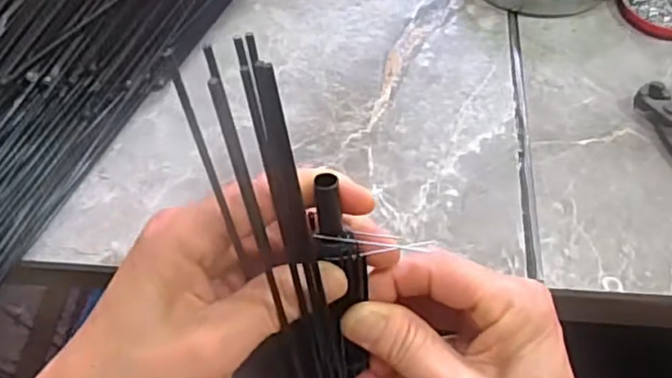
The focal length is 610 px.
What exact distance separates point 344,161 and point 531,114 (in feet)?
0.476

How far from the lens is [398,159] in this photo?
0.434 m

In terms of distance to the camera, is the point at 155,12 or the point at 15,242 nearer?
the point at 15,242

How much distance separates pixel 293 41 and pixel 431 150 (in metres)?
0.152

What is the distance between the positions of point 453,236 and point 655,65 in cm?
22.7

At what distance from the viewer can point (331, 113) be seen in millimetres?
459

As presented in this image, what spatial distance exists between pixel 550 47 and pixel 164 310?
1.227 feet

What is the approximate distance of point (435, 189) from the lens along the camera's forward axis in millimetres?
421

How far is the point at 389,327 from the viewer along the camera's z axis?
10.22 inches

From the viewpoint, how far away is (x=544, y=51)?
0.478 m

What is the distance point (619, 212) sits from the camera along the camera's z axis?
0.402m

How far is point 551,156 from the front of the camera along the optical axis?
0.428 meters

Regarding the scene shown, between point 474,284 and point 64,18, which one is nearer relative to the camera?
point 474,284

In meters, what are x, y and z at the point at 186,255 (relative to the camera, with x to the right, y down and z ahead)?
(-0.056, 0.025, 0.238)

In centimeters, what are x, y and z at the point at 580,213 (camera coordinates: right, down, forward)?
(16.6, 1.6, 40.4)

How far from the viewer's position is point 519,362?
240mm

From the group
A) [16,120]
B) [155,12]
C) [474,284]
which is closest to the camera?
[474,284]

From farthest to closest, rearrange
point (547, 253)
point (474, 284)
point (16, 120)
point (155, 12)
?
point (155, 12) > point (16, 120) > point (547, 253) > point (474, 284)

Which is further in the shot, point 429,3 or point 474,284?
point 429,3

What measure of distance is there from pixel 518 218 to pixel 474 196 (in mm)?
33

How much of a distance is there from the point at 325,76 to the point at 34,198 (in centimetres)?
21.9

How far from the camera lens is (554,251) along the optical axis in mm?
392

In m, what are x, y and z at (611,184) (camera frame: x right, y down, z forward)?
(0.191, -0.003, 0.412)
